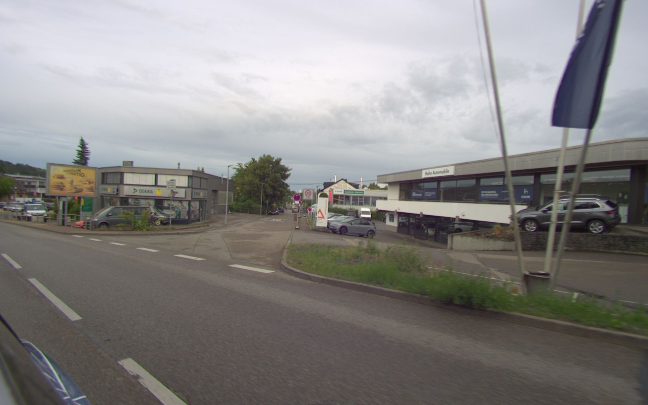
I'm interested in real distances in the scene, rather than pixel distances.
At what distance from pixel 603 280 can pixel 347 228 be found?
765 inches

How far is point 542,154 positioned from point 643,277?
1149 centimetres

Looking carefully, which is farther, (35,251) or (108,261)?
(35,251)

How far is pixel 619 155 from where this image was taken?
1609 cm

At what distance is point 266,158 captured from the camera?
6781 centimetres

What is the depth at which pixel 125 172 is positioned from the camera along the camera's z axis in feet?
128

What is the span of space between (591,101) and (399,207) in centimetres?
3402

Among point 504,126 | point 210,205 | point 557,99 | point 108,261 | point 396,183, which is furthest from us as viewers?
point 210,205

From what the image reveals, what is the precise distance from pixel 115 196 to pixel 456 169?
37418mm

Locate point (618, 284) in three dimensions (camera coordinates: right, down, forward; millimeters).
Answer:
(8894, 2384, 10009)

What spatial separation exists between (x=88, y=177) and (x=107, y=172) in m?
11.4

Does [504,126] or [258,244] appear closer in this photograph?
[504,126]

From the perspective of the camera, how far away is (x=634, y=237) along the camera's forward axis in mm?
14604

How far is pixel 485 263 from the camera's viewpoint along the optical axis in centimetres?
1314

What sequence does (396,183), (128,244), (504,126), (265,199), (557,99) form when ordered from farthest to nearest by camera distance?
1. (265,199)
2. (396,183)
3. (128,244)
4. (504,126)
5. (557,99)

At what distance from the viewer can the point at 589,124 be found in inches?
219

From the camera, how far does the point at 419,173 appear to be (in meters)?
34.7

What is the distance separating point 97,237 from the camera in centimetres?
1654

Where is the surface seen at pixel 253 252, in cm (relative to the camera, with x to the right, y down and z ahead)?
(-210, 161, 1083)

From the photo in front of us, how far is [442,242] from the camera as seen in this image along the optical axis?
111ft

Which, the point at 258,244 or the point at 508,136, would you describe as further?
the point at 258,244

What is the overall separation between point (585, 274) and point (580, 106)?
819 centimetres

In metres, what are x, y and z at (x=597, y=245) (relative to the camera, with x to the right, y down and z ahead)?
(12.82, 1.95, 15.48)
